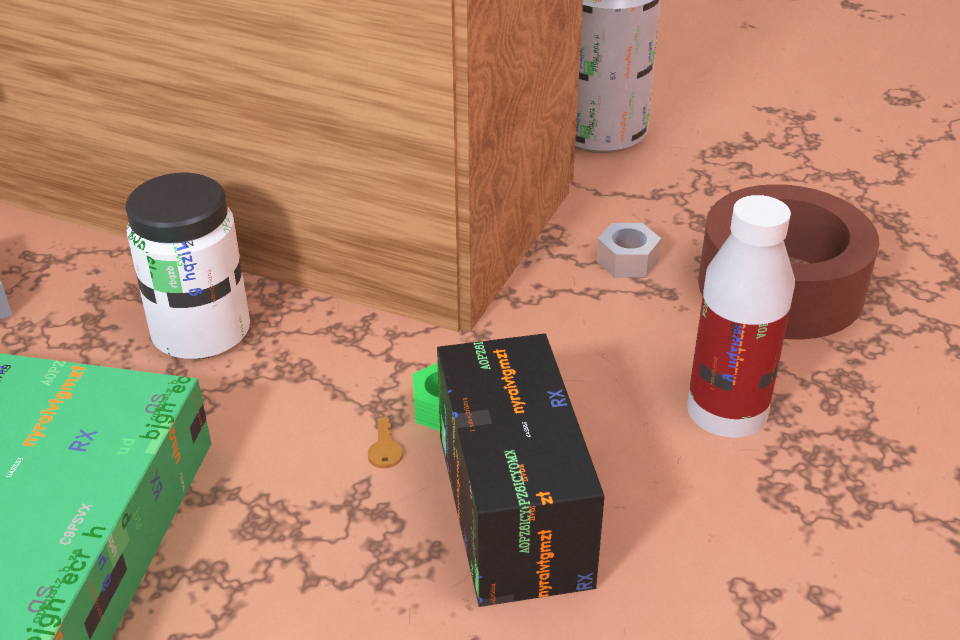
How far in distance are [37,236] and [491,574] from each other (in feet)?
1.549

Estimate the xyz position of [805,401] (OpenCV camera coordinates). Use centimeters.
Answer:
(20.1, 5.0, 73.6)

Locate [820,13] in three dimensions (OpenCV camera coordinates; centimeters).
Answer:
(33.4, -30.1, 116.9)

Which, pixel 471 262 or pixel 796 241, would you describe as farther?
pixel 796 241

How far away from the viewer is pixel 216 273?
730mm

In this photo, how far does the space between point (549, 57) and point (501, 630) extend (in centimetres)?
38.5

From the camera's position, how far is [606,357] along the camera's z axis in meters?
0.769

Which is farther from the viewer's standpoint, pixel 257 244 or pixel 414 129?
pixel 257 244

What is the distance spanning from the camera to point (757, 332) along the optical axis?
0.661 m

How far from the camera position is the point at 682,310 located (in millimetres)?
807

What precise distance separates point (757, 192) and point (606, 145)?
0.531ft

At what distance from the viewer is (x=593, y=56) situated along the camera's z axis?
90.8 cm

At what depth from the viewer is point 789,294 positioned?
0.655 metres

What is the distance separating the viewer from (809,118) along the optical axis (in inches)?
39.70

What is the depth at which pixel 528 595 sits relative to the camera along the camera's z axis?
0.617 metres

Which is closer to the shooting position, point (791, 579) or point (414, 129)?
point (791, 579)

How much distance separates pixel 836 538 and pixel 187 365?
409 mm
